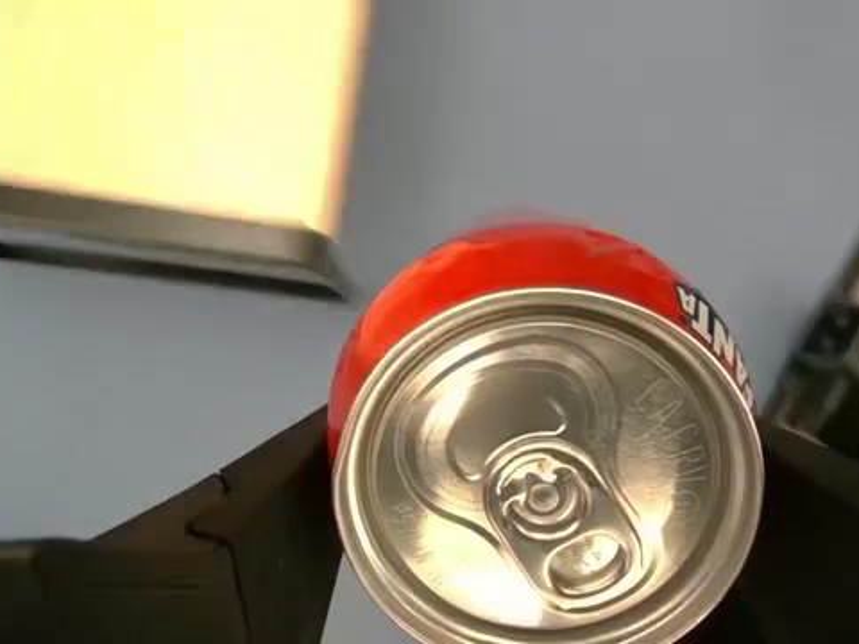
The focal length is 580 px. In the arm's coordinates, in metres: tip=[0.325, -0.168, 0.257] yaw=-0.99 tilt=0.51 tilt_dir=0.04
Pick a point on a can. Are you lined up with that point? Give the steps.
Can: at (544, 432)
Going straight down, the gripper lands at: (530, 429)
Error right in the image: about -0.008 m (measured in the arm's xy plane; from this camera angle, the point appears right of the landing spot)
Error up in the image: about 0.002 m
Image right, in the arm's axes = (cos(yaw), sin(yaw)) = (cos(-0.99), sin(-0.99)) = (0.549, -0.836)
Image up, in the arm's axes = (-sin(yaw), cos(yaw)) = (0.836, 0.549)
Move = error right * image right + error up * image up = -0.008 * (0.549, -0.836) + 0.002 * (0.836, 0.549) = (-0.003, 0.008) m
New position = tip + move = (0.325, -0.168) + (-0.003, 0.008) = (0.322, -0.160) m
Distance to move = sqrt((-0.003)^2 + 0.008^2) = 0.009 m
Lined up (within 0.02 m)? 0.009 < 0.02, so yes
